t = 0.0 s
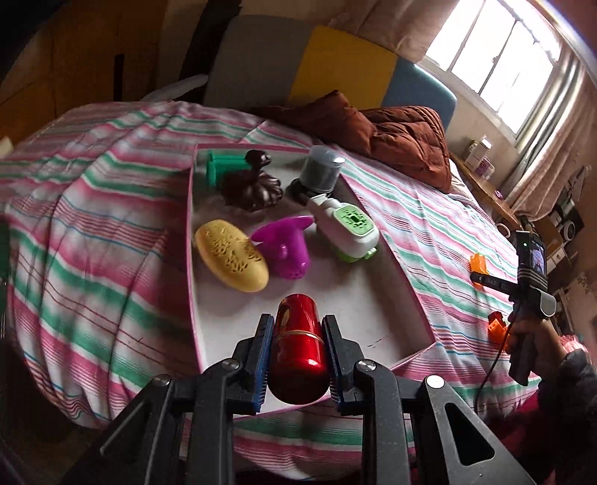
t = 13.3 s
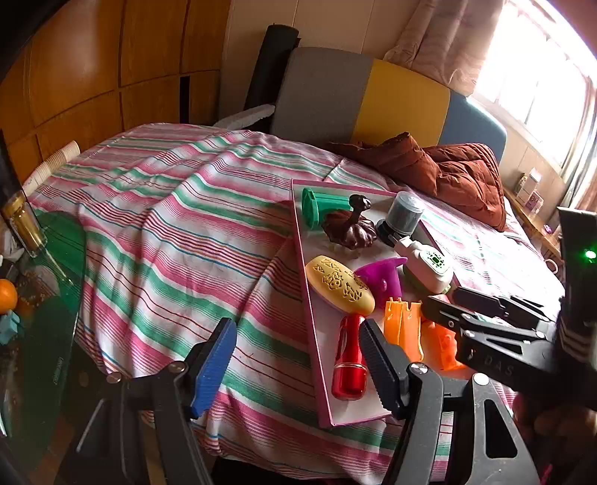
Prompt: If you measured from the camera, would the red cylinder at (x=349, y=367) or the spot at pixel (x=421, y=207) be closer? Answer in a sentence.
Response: The red cylinder at (x=349, y=367) sits closer.

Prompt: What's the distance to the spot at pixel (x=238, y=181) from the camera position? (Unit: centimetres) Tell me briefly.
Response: About 34.5 centimetres.

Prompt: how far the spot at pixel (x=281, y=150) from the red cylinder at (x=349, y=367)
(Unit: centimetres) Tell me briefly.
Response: approx 44.0 centimetres

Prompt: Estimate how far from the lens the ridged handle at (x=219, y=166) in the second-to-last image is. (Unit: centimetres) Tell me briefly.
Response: About 22.2 centimetres from the camera.

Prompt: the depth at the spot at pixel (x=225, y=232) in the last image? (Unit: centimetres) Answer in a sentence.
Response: The spot at pixel (x=225, y=232) in the last image sits about 26.6 centimetres away.

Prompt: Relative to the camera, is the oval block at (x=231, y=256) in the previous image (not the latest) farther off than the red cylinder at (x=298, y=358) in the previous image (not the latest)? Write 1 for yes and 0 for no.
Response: 1

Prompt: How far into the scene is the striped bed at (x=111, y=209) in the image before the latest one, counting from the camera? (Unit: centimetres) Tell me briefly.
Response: 19.1 centimetres from the camera.

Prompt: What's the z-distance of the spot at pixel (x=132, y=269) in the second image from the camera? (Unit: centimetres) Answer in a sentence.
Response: I'd say 19.9 centimetres.

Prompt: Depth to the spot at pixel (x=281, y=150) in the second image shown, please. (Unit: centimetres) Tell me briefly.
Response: About 45.2 centimetres.

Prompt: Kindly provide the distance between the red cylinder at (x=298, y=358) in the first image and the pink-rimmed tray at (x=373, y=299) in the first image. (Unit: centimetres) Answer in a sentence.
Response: It's about 15.1 centimetres.

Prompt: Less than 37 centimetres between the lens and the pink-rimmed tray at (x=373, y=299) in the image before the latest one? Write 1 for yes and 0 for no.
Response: 1

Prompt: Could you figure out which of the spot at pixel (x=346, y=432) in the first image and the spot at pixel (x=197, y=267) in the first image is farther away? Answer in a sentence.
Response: It's the spot at pixel (x=197, y=267) in the first image.

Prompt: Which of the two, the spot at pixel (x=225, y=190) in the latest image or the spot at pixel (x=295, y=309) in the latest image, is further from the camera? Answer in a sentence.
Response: I think the spot at pixel (x=225, y=190) in the latest image.

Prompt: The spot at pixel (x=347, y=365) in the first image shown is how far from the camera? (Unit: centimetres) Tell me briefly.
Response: Somewhere near 7.8 centimetres.

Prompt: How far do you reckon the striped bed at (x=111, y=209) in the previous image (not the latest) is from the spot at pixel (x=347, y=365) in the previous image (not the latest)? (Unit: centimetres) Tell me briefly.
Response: About 27.1 centimetres, straight-line.

